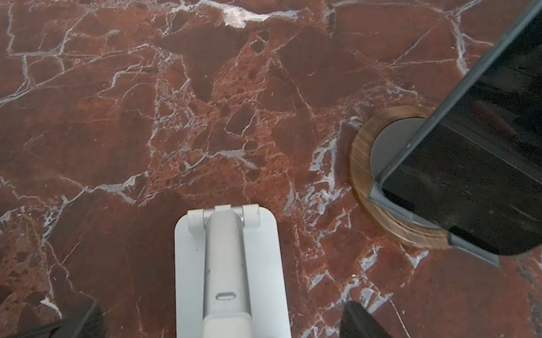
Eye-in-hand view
1. Not the pixel distance, the real one: how far is the white stand at (262,251) from the spot at pixel (317,19)?
[A] 93 mm
[B] 185 mm
B
2. the camera and the white stand at (262,251) more than 300 mm apart?
[A] Yes
[B] No
B
3. Tell me the depth offset from the spot at pixel (472,320) to the spot at pixel (504,9).
[A] 70 mm
[B] 42 mm
A
4. Depth reading at the spot at pixel (362,98)?
[A] 157 mm
[B] 249 mm
B
5. Find which of the spot at pixel (381,151) and the spot at pixel (317,19) lies farther from the camera.
[A] the spot at pixel (381,151)
[B] the spot at pixel (317,19)
B
6. Depth estimate for the spot at pixel (418,20), please.
[A] 274 mm
[B] 1568 mm
[C] 491 mm
[D] 877 mm
A
7. For this image, determine the depth of the spot at pixel (213,250).
[A] 369 mm
[B] 165 mm
[C] 110 mm
[D] 247 mm
B
